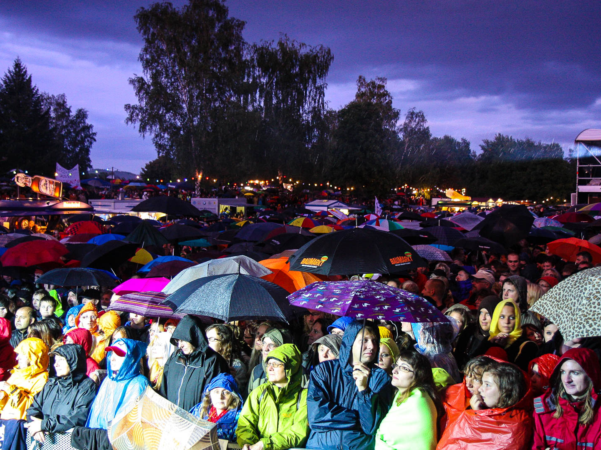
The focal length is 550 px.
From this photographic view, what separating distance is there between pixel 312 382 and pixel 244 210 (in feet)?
77.1

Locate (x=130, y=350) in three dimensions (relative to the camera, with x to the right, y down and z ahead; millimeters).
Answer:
(-1226, 909, 4059)

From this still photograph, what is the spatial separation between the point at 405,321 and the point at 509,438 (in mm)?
1185

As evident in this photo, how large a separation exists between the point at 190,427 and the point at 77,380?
1.20 metres

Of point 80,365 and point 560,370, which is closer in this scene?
point 560,370

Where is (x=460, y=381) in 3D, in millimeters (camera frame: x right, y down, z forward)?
(1163, 1135, 3977)

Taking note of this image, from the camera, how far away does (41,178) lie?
21640mm

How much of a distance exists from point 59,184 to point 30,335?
705 inches

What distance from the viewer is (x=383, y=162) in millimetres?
38956

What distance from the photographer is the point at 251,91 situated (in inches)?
1392

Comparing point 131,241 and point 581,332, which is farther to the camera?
point 131,241

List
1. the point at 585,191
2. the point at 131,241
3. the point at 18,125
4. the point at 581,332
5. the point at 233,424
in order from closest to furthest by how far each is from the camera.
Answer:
the point at 581,332 < the point at 233,424 < the point at 131,241 < the point at 585,191 < the point at 18,125

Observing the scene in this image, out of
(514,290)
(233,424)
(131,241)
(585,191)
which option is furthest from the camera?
(585,191)

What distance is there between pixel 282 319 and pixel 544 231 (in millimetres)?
9305

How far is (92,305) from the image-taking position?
19.9 ft

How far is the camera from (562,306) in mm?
3008

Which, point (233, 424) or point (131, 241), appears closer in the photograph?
point (233, 424)

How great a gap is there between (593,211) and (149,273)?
15973 millimetres

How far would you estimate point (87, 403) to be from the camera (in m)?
3.98

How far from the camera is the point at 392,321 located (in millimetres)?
5142

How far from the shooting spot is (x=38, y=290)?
768 centimetres

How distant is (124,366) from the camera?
401 cm

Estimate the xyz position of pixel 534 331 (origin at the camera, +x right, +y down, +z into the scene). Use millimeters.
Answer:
(1941, 883, 4540)
